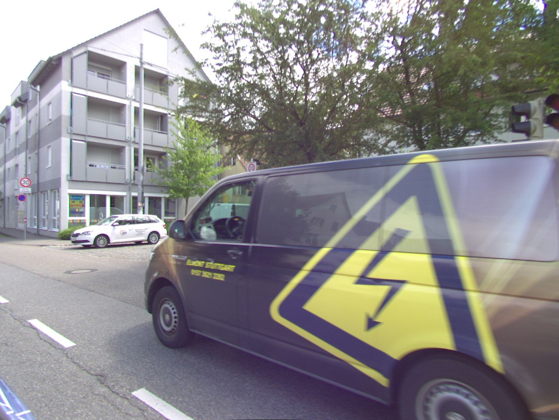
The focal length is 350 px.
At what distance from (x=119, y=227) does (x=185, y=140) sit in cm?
1042

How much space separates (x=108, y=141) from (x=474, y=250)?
82.3ft

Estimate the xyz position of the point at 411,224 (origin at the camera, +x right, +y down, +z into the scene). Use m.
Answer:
(0.82, 0.08, 2.18)

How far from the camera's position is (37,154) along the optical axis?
25.7 m

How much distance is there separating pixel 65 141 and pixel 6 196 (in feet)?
65.9

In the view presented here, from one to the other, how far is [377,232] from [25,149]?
1371 inches

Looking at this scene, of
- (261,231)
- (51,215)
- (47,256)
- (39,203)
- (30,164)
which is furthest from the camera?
(30,164)

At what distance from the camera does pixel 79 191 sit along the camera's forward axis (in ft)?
71.7

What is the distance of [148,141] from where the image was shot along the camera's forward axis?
25.1 meters

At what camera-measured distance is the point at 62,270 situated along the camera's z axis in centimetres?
940

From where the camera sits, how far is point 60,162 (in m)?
21.2

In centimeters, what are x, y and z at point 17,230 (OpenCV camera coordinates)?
(-2387, 178, 3117)

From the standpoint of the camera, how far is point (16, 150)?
3209 cm

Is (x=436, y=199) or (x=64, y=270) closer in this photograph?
(x=436, y=199)

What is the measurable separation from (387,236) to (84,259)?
39.1 feet

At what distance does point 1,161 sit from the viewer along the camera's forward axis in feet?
124

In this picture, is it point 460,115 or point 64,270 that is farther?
point 64,270

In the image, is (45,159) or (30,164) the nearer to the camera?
(45,159)

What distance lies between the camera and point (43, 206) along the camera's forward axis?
25.0 m

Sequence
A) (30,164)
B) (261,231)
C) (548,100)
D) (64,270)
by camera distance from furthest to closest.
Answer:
(30,164)
(64,270)
(548,100)
(261,231)

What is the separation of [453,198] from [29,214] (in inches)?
1318

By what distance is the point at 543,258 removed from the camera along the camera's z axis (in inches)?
68.1

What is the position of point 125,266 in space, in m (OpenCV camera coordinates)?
(-4.54, 1.62, 10.19)
